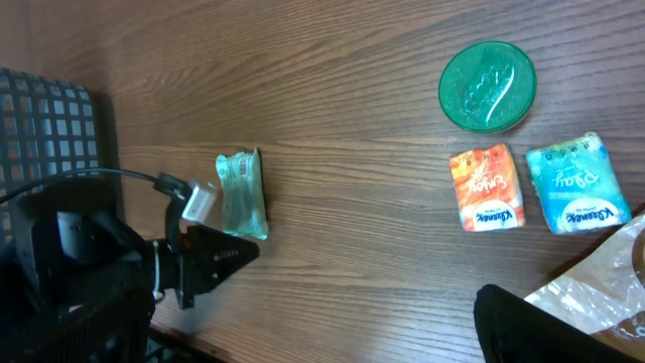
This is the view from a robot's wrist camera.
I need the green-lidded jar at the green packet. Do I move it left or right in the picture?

left

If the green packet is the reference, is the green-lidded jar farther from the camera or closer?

closer

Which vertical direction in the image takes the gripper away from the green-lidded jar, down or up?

down

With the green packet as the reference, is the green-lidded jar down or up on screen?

up

